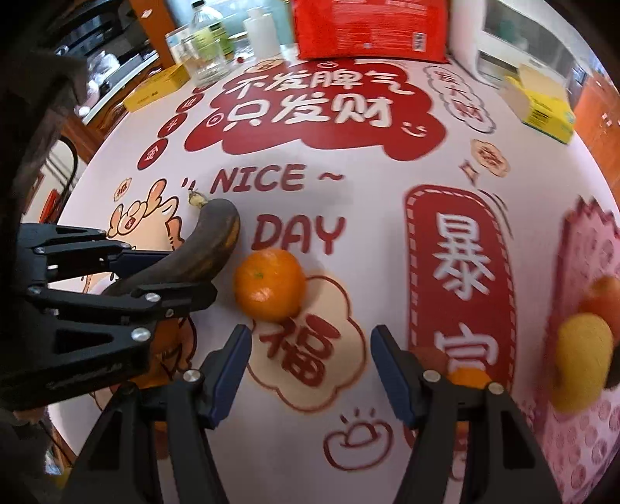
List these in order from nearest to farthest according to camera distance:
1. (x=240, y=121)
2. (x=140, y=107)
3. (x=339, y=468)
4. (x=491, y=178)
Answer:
1. (x=339, y=468)
2. (x=491, y=178)
3. (x=240, y=121)
4. (x=140, y=107)

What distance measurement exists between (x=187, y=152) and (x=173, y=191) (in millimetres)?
65

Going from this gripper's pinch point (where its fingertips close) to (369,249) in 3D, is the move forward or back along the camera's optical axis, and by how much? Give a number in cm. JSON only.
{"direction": "forward", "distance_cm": 3.5}

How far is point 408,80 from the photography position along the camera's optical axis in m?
0.249

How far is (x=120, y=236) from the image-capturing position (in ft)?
0.685

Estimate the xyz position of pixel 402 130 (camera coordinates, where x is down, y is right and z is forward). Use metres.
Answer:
(-0.144, 0.097, 0.206)

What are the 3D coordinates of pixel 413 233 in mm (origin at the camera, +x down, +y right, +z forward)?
(-25, 77, 164)

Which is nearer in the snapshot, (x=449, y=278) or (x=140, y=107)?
(x=449, y=278)

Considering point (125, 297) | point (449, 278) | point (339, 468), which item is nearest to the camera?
point (125, 297)

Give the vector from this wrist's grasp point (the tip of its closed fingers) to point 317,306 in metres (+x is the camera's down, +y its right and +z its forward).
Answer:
(-0.011, 0.004, 0.026)

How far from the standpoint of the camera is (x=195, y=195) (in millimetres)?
197

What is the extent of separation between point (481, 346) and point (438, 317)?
0.042 metres

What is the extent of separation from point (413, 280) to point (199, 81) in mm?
502

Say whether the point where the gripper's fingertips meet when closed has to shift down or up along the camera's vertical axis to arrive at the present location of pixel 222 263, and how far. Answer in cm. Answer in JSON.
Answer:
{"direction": "up", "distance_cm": 3.9}

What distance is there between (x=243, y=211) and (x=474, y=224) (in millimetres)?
194

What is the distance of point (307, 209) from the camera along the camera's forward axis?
183 mm

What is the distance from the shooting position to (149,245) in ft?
0.641

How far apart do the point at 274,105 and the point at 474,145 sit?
0.245 meters

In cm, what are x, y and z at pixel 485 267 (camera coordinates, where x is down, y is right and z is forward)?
(0.0, 13.5, 14.6)

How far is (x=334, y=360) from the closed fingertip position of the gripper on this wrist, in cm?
2.9

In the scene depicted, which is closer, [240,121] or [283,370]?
[283,370]

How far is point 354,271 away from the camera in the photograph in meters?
0.160

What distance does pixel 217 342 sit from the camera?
0.505 ft

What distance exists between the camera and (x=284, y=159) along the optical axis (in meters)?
0.207

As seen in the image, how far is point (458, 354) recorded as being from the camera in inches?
5.10

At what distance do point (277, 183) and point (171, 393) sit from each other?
0.585ft

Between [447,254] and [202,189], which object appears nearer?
[447,254]
